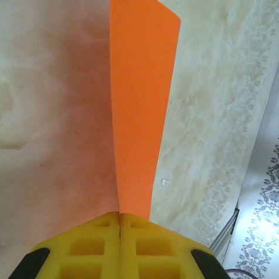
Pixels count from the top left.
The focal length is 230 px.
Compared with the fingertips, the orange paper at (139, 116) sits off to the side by 1.1 centimetres right.
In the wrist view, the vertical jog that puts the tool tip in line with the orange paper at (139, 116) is 2.8 centimetres up.
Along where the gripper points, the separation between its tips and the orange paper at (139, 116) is 5.3 centimetres.
